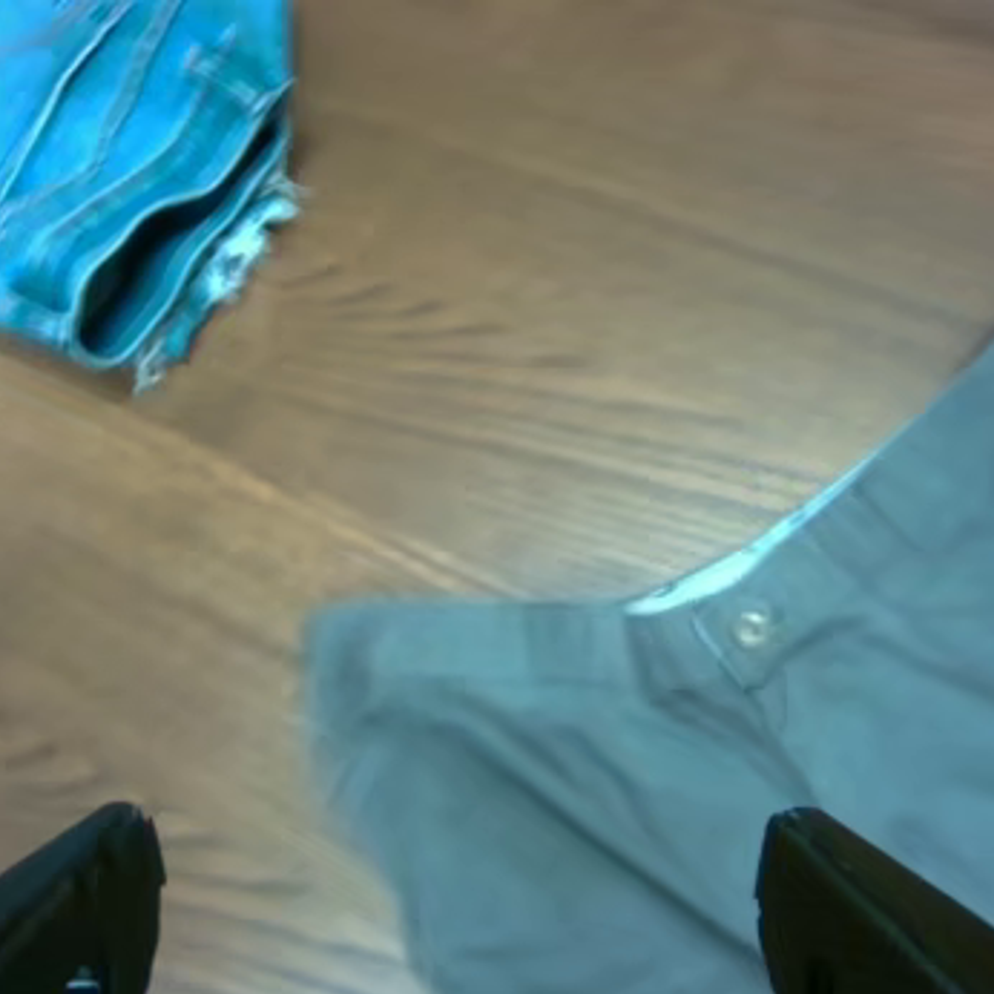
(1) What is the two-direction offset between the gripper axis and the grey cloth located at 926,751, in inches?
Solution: right 7.9 in; down 7.4 in
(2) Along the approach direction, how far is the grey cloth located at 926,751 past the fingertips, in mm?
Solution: 250 mm
